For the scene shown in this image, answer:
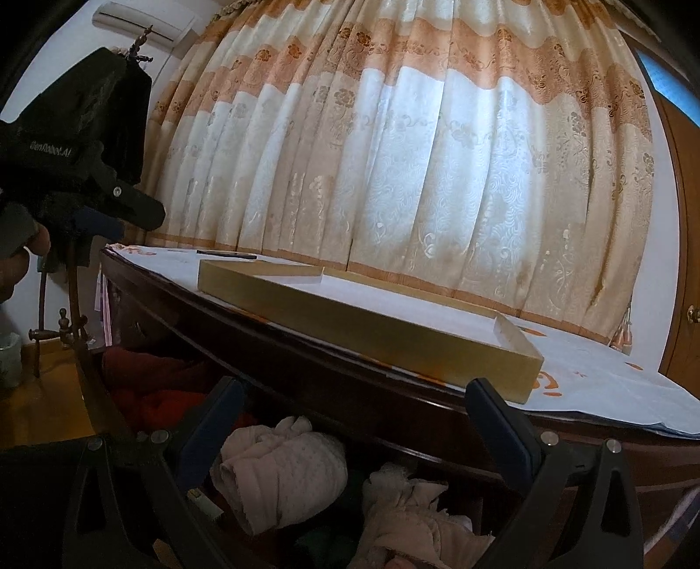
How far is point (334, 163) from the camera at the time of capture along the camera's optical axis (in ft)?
2.48

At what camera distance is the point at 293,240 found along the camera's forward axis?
0.84m

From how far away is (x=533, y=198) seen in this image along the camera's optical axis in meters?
0.56

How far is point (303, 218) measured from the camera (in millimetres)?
812

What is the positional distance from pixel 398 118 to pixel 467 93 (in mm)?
240

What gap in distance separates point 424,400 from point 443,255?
0.60 metres

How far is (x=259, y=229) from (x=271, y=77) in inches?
25.91

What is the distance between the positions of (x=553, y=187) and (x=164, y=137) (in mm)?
1834

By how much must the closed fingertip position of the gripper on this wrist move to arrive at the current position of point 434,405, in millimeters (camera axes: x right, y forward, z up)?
(44, 8, -21)

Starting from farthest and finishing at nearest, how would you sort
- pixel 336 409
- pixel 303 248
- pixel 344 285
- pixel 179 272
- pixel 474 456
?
pixel 303 248, pixel 344 285, pixel 179 272, pixel 336 409, pixel 474 456

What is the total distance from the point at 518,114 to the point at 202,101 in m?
1.42

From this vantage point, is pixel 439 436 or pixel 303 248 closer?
pixel 439 436

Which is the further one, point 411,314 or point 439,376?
point 411,314

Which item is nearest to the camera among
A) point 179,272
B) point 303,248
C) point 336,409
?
point 336,409

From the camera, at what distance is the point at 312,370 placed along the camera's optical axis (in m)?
0.17

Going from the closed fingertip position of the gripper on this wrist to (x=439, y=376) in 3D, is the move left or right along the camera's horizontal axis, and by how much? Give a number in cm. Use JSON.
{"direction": "right", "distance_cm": 5.0}

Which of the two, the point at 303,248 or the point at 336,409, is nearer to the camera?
the point at 336,409

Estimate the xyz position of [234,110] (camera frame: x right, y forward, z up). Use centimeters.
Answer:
(-49.5, 83.4, 79.6)

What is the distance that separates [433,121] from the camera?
24.40 inches

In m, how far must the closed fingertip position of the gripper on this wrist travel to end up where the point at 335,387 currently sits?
0.04

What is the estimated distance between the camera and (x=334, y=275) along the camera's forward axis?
0.47m

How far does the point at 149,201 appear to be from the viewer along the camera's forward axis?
0.11 meters

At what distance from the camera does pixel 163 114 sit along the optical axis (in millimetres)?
1014

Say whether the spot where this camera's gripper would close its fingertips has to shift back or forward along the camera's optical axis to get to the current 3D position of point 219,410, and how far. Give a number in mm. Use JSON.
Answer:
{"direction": "back", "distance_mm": 47}

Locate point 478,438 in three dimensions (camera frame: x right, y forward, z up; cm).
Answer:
(7.3, 13.0, -7.9)

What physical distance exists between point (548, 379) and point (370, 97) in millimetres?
871

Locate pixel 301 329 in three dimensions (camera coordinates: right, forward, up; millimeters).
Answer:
(-36, 186, -20)
